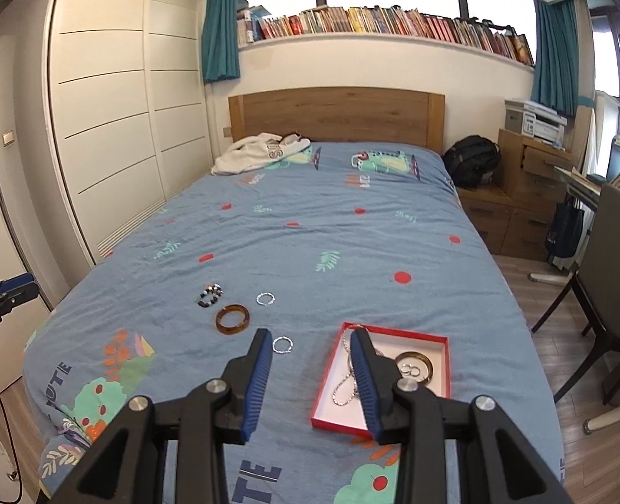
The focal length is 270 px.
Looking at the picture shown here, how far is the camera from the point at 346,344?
18.98 inches

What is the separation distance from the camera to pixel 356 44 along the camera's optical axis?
1407 millimetres

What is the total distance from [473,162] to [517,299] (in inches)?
34.24

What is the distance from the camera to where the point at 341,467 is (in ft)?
0.94

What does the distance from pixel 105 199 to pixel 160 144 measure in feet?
1.87

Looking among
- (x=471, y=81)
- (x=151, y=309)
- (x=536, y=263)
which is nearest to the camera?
(x=151, y=309)

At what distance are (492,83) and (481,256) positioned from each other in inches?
59.83

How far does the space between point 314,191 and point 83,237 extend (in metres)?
1.19

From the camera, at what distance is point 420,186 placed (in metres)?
1.22

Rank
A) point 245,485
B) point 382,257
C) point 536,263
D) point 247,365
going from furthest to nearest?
point 536,263
point 382,257
point 245,485
point 247,365

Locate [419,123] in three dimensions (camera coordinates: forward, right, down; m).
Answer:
(1.560, 0.742, -0.888)

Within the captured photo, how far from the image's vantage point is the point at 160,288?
25.20 inches

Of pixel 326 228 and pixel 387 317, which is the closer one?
pixel 387 317

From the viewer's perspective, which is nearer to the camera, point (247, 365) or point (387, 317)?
point (247, 365)

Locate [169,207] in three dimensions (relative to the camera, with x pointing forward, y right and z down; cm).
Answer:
(116.3, -68.3, -22.5)

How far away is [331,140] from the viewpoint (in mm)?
1783

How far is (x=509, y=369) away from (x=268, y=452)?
1.526 feet

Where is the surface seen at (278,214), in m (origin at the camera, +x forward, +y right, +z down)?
(0.971, -0.115, -0.137)

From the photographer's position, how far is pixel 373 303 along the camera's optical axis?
0.57 metres

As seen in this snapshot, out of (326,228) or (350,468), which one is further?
(326,228)

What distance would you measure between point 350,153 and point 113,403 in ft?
5.06

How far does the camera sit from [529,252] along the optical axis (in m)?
1.44

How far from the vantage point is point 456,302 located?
0.55m
